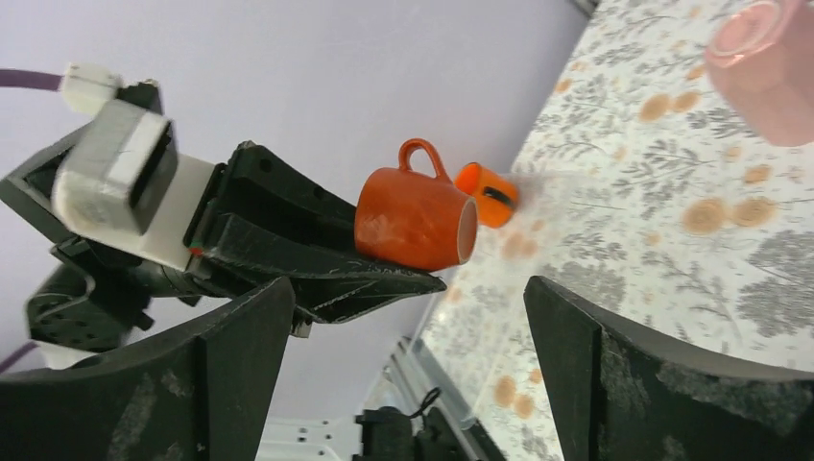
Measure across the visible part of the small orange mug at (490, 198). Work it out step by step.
Actual size: about 11.5 cm
Edges: (456, 178), (514, 213)
Apparent size = sqrt((514 - 456)^2 + (213 - 178)^2) = 68 px
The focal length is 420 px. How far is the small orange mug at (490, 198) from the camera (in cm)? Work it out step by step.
Distance = focal length * actual size / apparent size = 420 * 11.5 / 68 = 71.0 cm
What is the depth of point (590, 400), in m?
0.10
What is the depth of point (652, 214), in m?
0.45
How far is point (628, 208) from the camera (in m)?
0.49
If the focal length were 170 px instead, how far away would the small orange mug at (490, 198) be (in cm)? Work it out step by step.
Distance = focal length * actual size / apparent size = 170 * 11.5 / 68 = 28.8 cm
